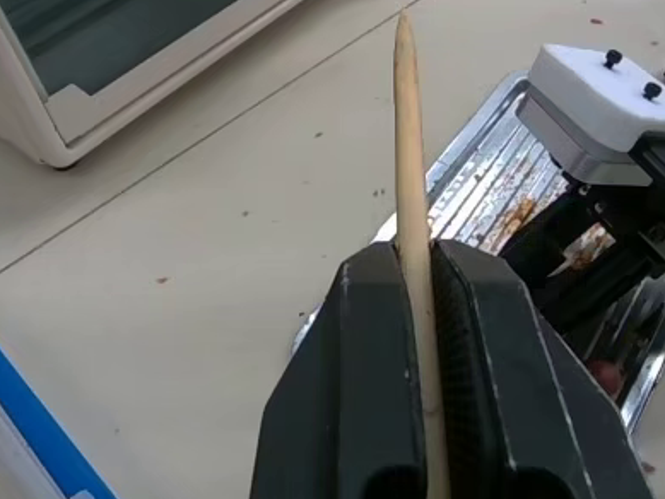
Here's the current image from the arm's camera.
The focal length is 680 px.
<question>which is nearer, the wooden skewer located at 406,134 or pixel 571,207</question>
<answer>wooden skewer located at 406,134</answer>
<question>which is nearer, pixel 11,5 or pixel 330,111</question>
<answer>pixel 11,5</answer>
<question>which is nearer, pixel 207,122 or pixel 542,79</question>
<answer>pixel 542,79</answer>
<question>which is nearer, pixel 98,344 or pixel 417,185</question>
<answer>pixel 417,185</answer>
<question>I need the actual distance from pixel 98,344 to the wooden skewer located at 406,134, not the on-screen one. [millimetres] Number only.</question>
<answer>236</answer>
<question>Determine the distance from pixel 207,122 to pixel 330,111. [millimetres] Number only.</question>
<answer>75</answer>
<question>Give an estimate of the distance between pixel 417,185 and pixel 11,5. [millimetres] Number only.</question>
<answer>282</answer>
